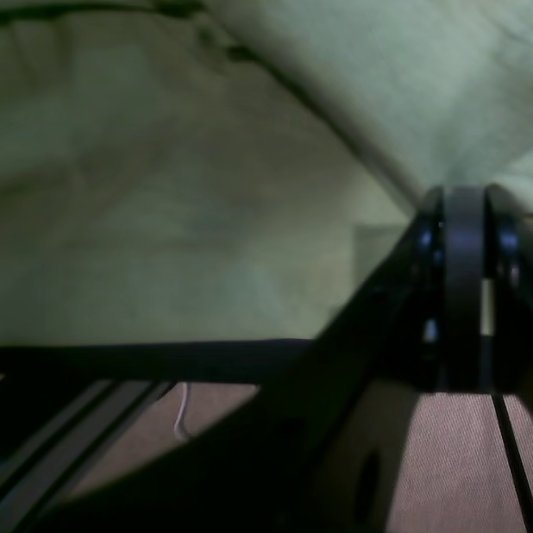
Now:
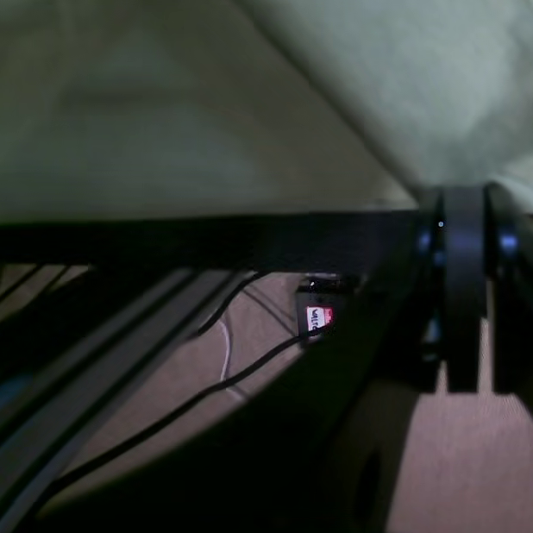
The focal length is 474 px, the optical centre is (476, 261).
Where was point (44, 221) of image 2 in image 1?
[35, 342]
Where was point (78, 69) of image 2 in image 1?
[80, 223]
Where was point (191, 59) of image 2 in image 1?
[180, 218]
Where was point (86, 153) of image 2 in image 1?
[80, 289]
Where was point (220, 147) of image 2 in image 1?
[198, 287]
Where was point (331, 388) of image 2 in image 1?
on the gripper
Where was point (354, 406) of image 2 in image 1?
on the gripper
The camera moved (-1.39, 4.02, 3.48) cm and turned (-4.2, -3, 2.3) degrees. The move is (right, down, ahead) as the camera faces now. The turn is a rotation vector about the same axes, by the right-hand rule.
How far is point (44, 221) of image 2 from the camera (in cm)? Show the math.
In image 1: (35, 342)
Lens distortion: too large to triangulate
Depth ~ 16.8 cm
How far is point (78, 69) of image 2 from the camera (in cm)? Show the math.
In image 1: (80, 223)
Lens distortion: too large to triangulate
Depth ~ 15.2 cm
